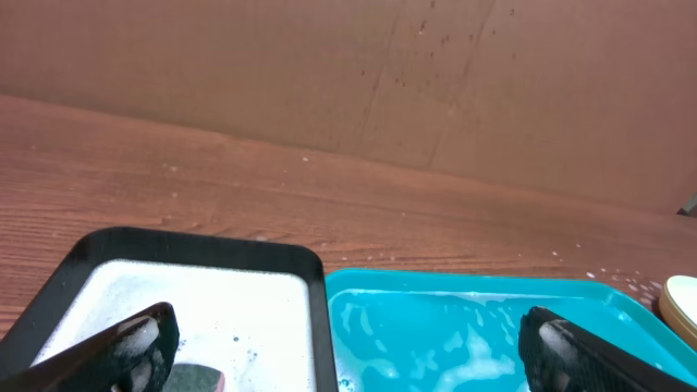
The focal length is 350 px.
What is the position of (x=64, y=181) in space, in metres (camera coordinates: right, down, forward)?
(-0.309, -0.018, 0.378)

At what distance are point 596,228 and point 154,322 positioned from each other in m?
0.752

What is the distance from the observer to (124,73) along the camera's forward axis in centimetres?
52.4

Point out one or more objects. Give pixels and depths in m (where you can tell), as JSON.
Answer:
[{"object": "small black-rimmed white tray", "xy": [197, 245], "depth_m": 0.301}, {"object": "grey-green sponge", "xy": [194, 380]}, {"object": "wall", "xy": [349, 65], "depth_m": 0.563}]

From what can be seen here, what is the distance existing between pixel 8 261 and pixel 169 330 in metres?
0.292

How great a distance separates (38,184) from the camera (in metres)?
0.362

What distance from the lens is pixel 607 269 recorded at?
0.520m

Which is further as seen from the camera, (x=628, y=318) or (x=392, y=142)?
(x=392, y=142)

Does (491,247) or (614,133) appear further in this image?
(614,133)

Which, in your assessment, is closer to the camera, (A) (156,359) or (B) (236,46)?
(A) (156,359)

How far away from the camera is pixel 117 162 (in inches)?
16.99

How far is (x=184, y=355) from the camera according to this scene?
243 mm

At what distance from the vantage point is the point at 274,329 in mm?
282

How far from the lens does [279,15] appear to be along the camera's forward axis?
51.3 cm

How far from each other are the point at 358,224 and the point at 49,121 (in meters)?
0.442

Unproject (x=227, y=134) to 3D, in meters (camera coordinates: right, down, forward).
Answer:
(-0.205, -0.105, 0.585)

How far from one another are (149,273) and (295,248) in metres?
0.121

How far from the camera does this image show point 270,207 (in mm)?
437
